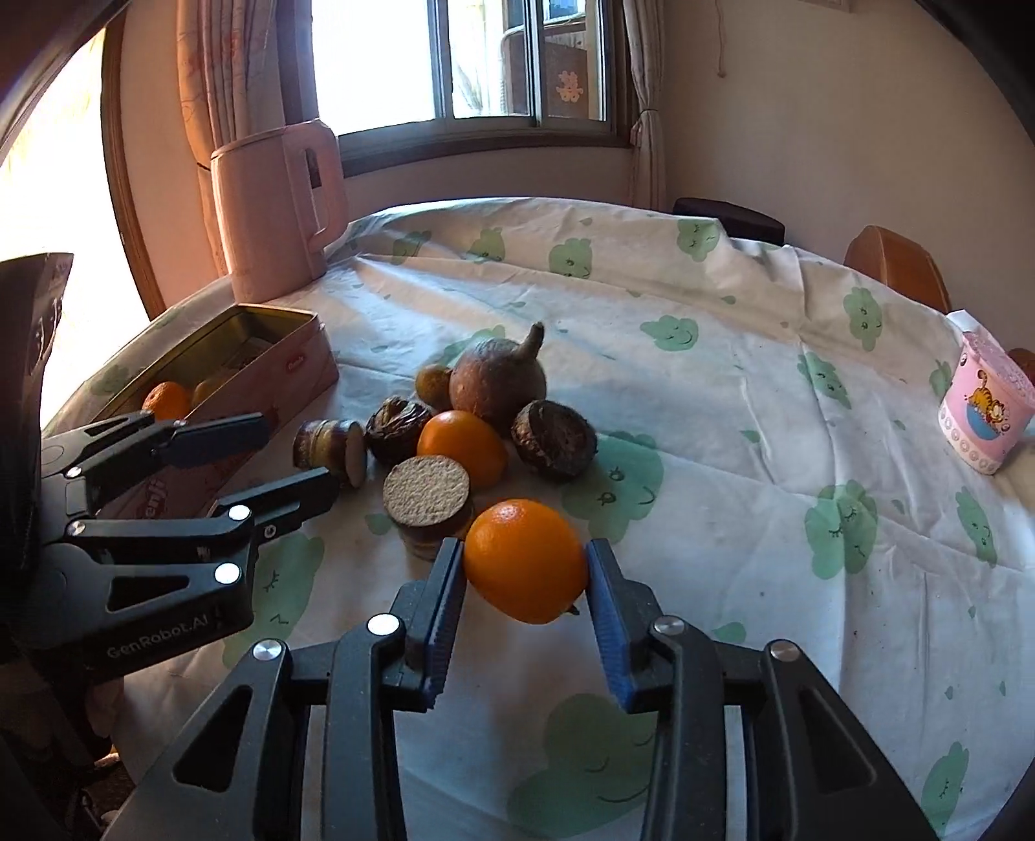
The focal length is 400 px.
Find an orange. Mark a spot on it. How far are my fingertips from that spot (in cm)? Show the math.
Where the fingertips would meet: pixel (525, 555), depth ≈ 12.9 cm
Orange: pixel (522, 553), depth ≈ 10.2 cm
Ahead = object depth - fingertip depth = 10.2 - 12.9 = -2.7 cm
Right of the fingertips ≈ -0.1 cm
Down from the fingertips ≈ -0.8 cm
Straight-line distance = sqrt(ahead^2 + right^2 + down^2) = sqrt((-2.7)^2 + (-0.1)^2 + (-0.8)^2) = 2.8 cm
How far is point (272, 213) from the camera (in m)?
0.332
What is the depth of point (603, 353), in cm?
25.1
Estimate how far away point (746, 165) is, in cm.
155.0
